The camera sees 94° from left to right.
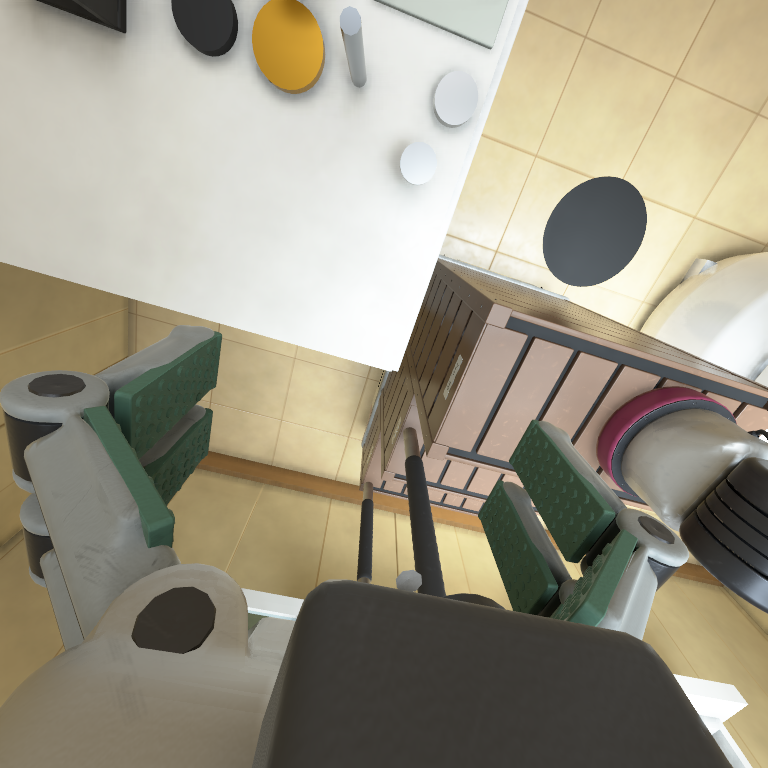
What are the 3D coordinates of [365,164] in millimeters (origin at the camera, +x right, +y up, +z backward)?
(-21, 243, -393)

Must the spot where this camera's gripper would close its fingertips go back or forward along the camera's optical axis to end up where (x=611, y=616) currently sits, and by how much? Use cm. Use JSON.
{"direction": "back", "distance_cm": 7.2}

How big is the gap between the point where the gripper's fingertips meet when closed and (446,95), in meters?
0.39

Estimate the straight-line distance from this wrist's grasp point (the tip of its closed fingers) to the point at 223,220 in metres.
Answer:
0.40

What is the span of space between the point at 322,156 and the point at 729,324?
1265mm

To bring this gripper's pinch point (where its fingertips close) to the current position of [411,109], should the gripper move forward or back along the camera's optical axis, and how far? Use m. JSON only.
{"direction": "forward", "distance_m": 0.238}

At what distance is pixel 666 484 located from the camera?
0.46 metres

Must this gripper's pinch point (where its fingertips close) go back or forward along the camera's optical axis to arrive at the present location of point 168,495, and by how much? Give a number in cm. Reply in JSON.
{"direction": "back", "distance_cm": 2.4}

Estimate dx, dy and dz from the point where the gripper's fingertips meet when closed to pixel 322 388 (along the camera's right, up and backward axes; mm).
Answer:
(-248, 1, -1334)

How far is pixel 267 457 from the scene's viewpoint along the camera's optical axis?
1.61m

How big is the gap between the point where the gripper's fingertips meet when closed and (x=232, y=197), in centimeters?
39.5

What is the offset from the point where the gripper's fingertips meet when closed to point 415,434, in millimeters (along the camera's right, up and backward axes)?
(77, -94, -662)

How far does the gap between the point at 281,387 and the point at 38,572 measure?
142.6 centimetres

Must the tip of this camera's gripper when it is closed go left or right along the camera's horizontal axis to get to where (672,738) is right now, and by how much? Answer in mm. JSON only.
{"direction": "right", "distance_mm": 26}

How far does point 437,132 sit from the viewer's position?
0.38 metres

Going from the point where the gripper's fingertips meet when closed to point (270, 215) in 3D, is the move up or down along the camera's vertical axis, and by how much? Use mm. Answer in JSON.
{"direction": "up", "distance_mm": 216}

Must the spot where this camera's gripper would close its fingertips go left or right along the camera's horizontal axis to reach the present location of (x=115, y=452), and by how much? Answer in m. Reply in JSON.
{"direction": "left", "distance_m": 0.040}

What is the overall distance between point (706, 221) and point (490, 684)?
1.72 metres

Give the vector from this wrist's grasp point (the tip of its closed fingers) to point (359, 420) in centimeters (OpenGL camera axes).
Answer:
(-10.0, -13.8, -140.0)

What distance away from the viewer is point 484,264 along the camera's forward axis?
1.27 metres
